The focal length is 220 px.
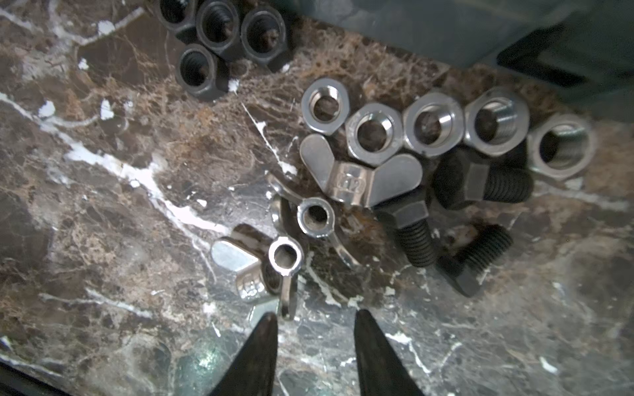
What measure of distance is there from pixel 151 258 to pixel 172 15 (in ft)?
0.40

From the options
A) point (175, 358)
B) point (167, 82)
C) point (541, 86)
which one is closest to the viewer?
point (541, 86)

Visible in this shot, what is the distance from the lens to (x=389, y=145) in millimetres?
96

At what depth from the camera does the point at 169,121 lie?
120 millimetres

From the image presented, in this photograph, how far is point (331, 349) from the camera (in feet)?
0.41

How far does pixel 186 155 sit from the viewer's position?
0.398ft

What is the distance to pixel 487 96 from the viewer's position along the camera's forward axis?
0.289 ft

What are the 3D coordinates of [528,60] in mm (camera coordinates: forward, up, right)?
(73, 41, 69)

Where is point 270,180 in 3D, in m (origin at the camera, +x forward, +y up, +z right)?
(0.113, 0.007, -0.024)

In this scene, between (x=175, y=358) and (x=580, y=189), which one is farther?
(x=175, y=358)

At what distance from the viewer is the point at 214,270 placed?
129mm

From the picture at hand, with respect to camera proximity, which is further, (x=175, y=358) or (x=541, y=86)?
(x=175, y=358)

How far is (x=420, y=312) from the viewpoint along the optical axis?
11.7 centimetres

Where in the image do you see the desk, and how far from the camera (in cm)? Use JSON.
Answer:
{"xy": [103, 205], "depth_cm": 13.3}

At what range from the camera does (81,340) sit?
0.15 metres

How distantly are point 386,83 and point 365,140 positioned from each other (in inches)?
1.02

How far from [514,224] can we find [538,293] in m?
0.04

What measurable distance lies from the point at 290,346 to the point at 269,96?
0.428 feet
